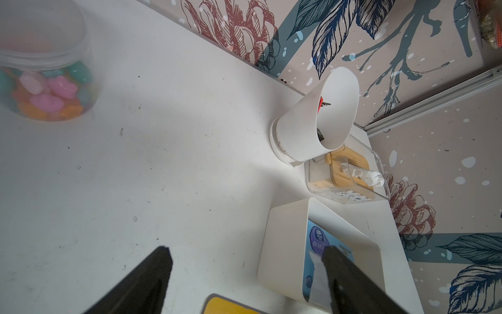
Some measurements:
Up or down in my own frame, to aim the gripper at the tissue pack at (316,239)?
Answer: Down.
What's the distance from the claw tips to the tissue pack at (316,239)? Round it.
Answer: Roughly 24 cm.
